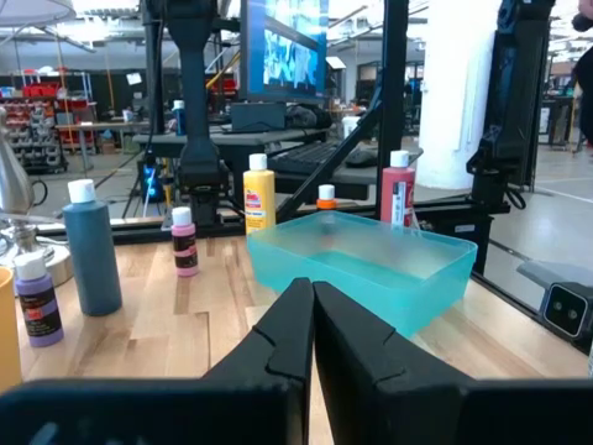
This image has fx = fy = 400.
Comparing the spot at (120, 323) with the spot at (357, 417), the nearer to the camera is the spot at (357, 417).
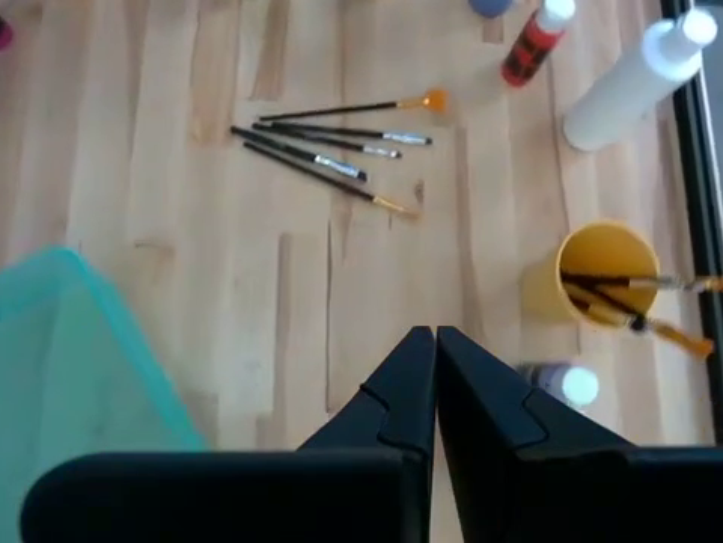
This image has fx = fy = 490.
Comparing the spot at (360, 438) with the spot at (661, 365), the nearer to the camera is the spot at (360, 438).
